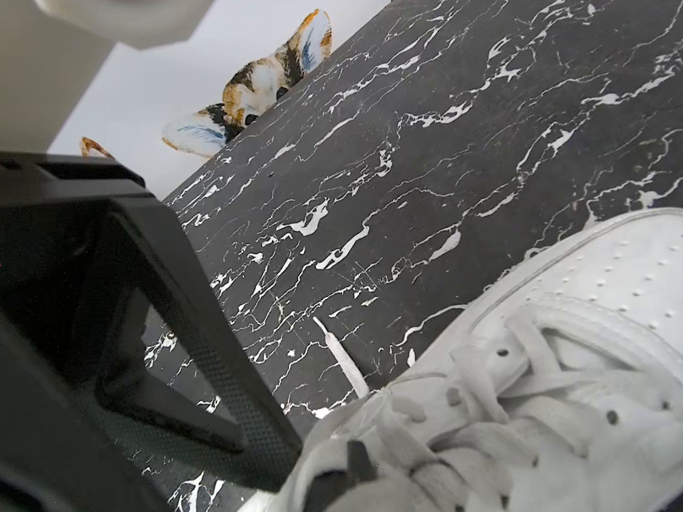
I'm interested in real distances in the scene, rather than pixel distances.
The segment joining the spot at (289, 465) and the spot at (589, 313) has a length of 11.1 cm.
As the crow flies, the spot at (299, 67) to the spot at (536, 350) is 54.2 cm.
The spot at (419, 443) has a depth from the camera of 10.1 cm.
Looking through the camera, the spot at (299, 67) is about 55.0 cm away.
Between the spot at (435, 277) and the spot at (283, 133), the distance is 28.4 cm.
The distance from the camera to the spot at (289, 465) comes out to 9.5 cm.
